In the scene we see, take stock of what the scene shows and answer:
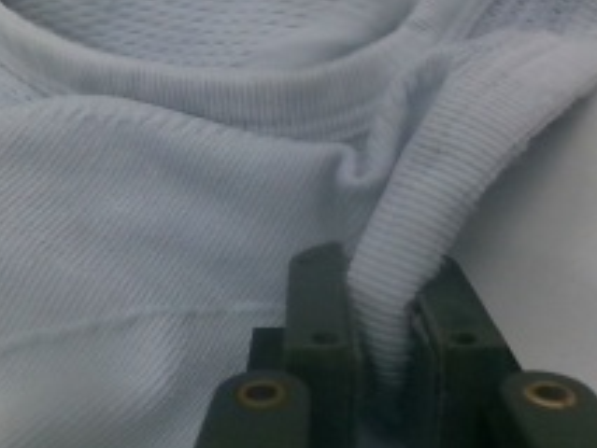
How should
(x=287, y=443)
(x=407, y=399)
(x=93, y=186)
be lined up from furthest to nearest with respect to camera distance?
(x=93, y=186) → (x=407, y=399) → (x=287, y=443)

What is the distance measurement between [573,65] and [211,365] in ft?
0.270

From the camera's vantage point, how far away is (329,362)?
2.92 inches

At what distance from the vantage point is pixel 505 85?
0.320ft

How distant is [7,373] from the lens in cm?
9.2

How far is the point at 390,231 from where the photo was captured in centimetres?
9.2

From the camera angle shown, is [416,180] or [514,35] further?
[514,35]

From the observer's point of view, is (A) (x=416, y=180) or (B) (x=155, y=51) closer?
(A) (x=416, y=180)

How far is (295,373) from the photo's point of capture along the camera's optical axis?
0.074 m

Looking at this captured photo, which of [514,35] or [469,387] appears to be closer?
[469,387]

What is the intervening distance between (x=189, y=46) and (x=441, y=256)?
6.8 centimetres

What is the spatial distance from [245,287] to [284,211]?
0.050 feet

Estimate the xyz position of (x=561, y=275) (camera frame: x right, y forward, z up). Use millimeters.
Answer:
(54, 123, -11)

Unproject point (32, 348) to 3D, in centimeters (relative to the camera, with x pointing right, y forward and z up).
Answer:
(-4.1, 9.4, -1.9)

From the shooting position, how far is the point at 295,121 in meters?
0.119

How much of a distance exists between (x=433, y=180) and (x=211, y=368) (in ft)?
0.146

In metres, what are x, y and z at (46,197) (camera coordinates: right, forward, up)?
(-0.043, 0.106, 0.004)

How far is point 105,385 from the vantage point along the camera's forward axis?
9.0cm

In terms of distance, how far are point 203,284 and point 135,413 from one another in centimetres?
2.3

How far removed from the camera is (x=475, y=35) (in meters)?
0.119

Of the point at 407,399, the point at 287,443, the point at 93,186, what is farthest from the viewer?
the point at 93,186

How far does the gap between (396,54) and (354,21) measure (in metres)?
0.014

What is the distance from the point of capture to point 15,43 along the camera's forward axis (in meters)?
0.124
